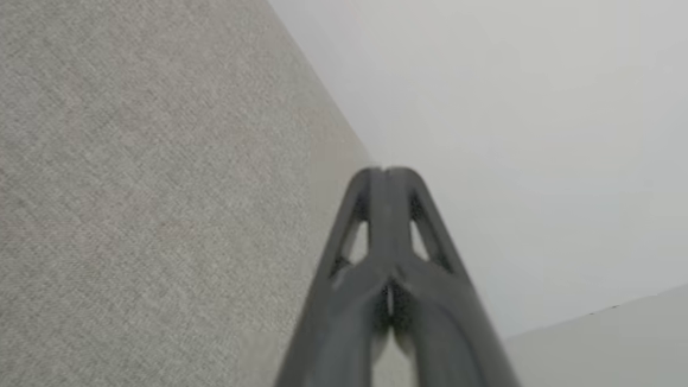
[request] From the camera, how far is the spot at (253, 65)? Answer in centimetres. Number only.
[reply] 36.9
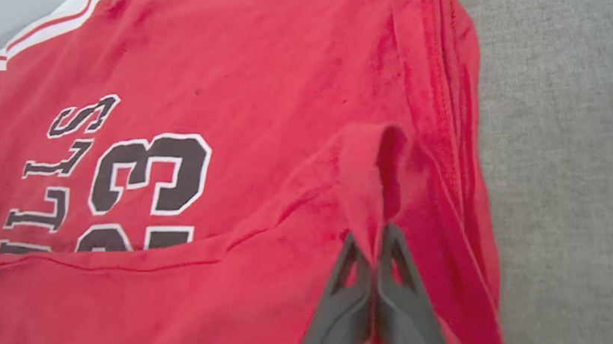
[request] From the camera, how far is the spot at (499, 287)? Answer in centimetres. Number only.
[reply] 11.9
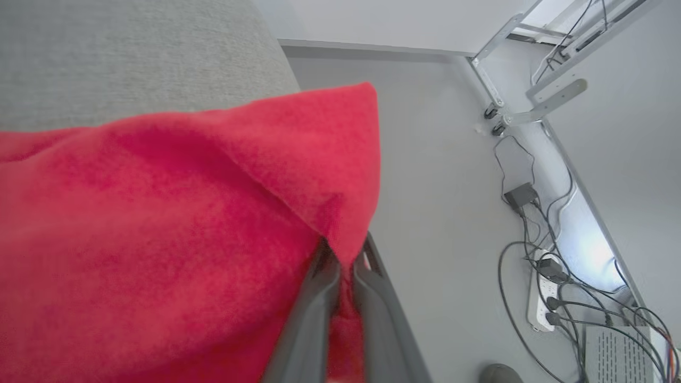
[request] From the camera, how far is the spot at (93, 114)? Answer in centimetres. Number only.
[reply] 15.5
